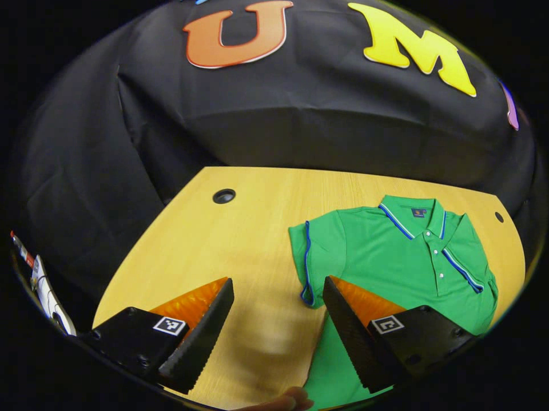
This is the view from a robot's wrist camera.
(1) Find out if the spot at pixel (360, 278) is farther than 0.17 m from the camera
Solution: yes
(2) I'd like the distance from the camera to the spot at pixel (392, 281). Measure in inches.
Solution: 8.0
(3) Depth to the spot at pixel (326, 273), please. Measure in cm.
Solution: 23.1
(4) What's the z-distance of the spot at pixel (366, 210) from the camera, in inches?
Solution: 12.9
